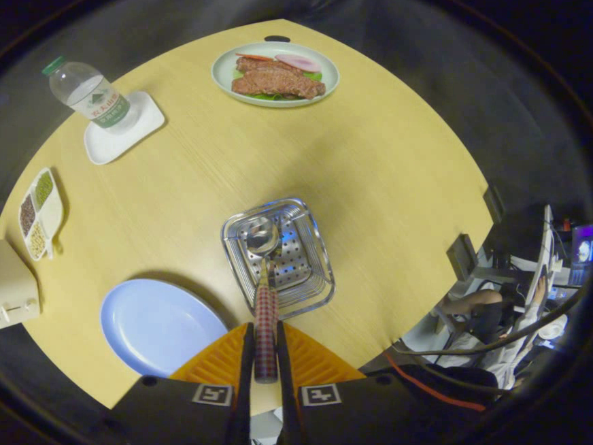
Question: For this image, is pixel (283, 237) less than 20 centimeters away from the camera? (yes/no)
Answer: No

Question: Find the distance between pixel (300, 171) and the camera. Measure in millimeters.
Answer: It's 302 millimeters away.

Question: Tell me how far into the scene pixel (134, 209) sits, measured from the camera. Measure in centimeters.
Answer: I'd say 25.4 centimeters.

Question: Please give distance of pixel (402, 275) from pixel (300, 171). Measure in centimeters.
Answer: Somewhere around 23.0 centimeters.

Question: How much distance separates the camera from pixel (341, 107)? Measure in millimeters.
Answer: About 327 millimeters from the camera.

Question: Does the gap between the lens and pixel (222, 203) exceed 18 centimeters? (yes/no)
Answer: Yes

